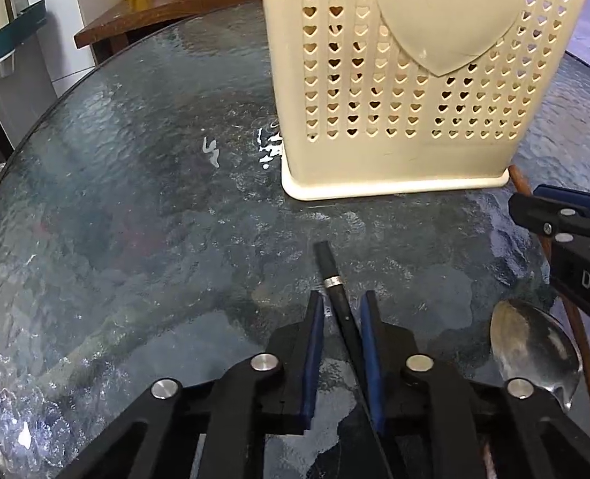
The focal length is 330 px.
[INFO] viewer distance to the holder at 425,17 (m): 0.09
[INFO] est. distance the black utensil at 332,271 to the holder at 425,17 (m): 0.11
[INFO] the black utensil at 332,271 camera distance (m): 0.15
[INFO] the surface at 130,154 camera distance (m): 0.21
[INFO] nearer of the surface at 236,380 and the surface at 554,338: surface at 236,380
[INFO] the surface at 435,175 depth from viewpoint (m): 0.16
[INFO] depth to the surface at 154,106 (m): 0.25
